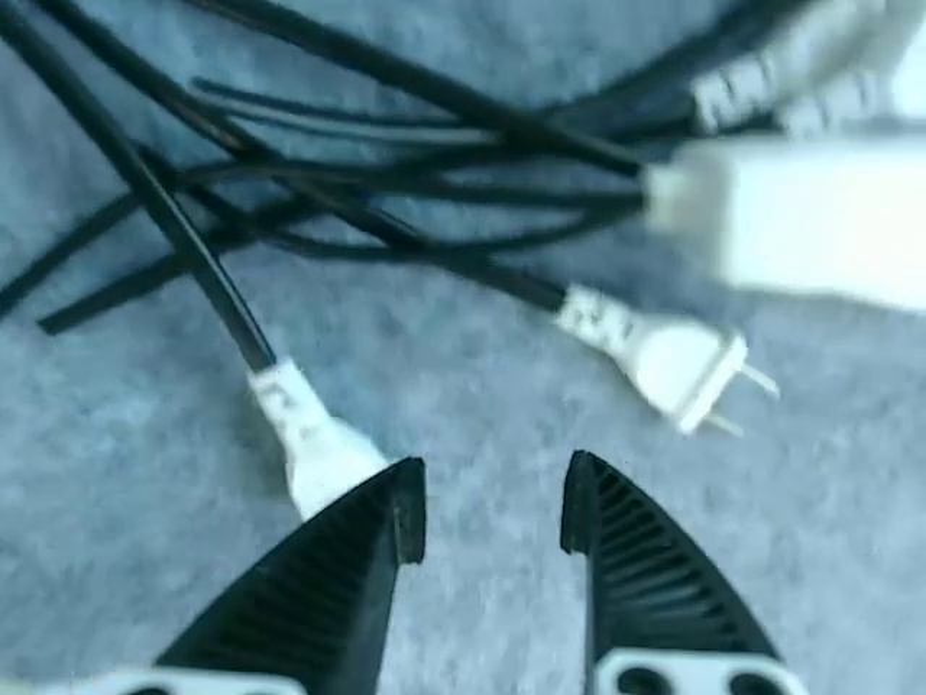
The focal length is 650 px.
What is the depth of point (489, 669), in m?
0.167
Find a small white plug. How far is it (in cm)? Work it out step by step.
Pixel: (680, 361)
Edges: (635, 386), (692, 319)
Size in the image = sqrt((692 - 635)^2 + (386 - 319)^2) = 88 px
Physical size ≈ 1.8 cm
Depth = focal length * physical size / size in the image = 650 * 1.8 / 88 = 13.3 cm
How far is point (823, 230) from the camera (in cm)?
9.6
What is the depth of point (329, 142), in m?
0.124
